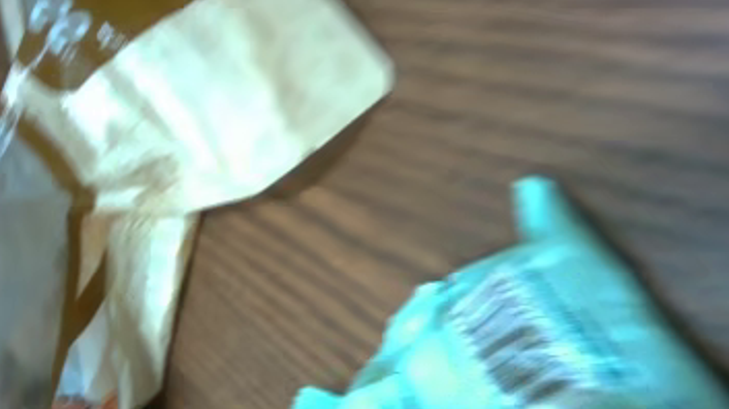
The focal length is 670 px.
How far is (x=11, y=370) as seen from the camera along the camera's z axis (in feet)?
0.546

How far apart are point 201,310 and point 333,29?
94 millimetres

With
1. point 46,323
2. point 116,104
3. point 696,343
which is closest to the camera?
point 696,343

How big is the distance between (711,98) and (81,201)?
14.2 centimetres

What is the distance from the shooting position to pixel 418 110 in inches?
6.23

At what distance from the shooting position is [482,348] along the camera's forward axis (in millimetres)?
134

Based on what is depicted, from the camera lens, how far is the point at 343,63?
0.528 feet

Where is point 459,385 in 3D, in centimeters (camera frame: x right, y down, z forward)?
(1.9, 3.7, 13.6)

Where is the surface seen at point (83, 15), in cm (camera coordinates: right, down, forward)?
(-6.4, -4.3, 14.9)

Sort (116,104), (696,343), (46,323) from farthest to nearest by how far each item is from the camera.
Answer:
1. (46,323)
2. (116,104)
3. (696,343)

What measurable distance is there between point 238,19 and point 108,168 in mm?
47

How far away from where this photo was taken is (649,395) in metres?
0.118

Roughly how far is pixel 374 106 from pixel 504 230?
0.148 feet

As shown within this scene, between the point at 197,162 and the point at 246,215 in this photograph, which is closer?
the point at 197,162

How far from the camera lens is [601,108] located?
0.440 feet

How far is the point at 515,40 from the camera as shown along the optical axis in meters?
0.145

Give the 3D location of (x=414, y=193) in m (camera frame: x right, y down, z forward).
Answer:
(0.011, -0.002, 0.158)

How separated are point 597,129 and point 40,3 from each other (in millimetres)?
125

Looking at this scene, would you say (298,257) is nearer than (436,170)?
No

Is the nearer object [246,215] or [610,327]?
[610,327]

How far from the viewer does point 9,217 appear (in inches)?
6.20

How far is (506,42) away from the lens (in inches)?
5.76
